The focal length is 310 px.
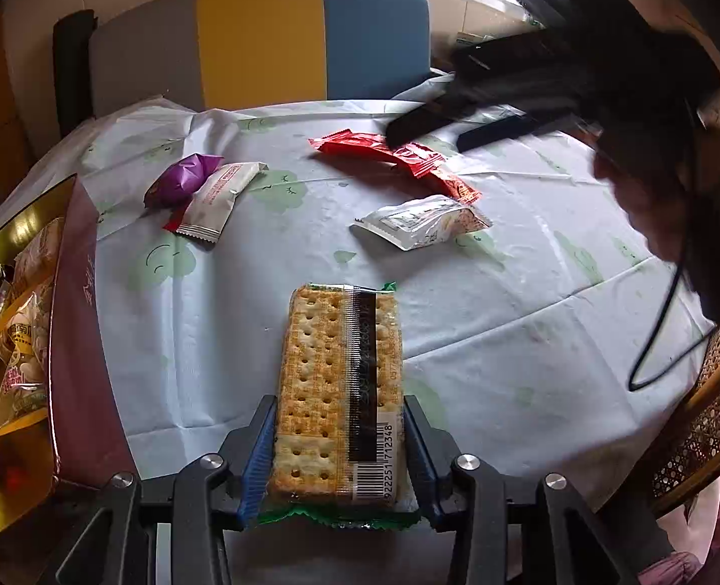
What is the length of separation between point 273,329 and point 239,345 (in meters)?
0.02

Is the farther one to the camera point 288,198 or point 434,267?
point 288,198

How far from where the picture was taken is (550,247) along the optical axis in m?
0.23

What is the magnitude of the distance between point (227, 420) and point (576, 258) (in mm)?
284

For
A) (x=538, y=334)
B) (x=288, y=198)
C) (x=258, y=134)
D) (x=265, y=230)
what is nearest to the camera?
(x=538, y=334)

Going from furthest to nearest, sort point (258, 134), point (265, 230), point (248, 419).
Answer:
point (258, 134)
point (265, 230)
point (248, 419)

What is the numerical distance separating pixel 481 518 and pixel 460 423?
0.07 meters

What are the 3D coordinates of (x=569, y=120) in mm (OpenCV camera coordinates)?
(132, -110, 138)

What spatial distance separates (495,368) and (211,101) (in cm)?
97.5

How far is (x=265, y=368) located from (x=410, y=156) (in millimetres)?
207

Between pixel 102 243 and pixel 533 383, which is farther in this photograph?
pixel 102 243

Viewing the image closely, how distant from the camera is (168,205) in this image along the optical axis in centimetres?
20.0

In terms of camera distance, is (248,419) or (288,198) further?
(288,198)

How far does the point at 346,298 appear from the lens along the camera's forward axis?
0.13 m

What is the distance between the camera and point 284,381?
10.7 centimetres

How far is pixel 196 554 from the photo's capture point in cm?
3.6

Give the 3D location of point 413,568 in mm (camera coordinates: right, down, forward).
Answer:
(23, 103, 81)

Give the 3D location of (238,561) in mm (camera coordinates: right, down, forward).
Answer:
(-45, 101, 76)

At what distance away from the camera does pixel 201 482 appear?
0.189ft

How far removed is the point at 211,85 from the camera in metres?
0.68

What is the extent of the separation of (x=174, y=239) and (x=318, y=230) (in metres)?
0.10

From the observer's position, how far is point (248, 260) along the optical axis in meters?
0.17

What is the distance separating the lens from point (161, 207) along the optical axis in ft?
0.66
